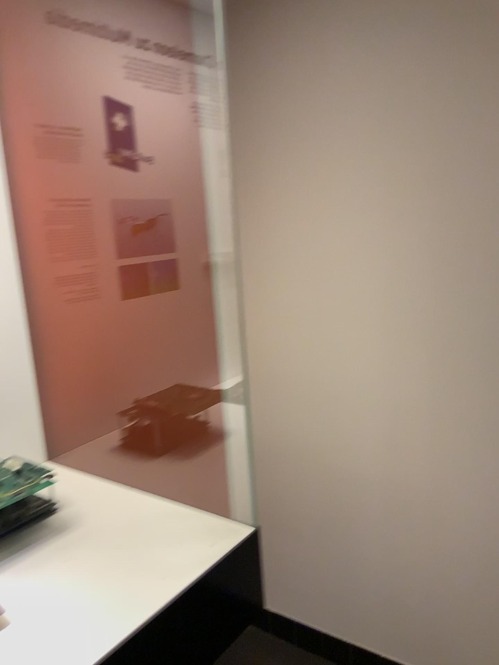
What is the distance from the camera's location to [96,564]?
827 millimetres

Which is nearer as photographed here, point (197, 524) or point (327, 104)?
point (197, 524)

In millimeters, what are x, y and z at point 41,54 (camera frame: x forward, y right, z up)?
(1184, -445, 582)

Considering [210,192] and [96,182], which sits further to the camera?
[96,182]

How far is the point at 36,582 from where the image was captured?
79cm

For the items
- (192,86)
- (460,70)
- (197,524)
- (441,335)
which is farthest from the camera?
(192,86)

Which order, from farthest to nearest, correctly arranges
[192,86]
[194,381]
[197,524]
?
[194,381]
[192,86]
[197,524]

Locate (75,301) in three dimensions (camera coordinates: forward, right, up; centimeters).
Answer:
(132, -42, 6)

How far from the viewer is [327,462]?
65.1 inches

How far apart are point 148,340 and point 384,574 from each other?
3.18ft

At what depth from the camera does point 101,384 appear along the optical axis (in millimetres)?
1415

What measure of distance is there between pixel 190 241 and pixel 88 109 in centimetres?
48

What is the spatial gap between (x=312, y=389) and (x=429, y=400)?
0.35 meters

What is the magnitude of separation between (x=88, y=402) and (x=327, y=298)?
0.70 metres

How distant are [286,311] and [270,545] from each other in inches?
32.0

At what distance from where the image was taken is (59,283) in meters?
1.27

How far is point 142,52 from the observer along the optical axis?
55.5 inches

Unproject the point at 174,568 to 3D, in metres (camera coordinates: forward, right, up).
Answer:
(0.81, -0.11, -0.36)

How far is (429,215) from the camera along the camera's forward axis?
4.41ft

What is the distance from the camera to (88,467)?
4.23 feet

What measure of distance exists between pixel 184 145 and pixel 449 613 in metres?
1.52

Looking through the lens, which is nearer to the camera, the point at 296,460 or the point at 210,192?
the point at 210,192

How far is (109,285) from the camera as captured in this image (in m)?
1.41
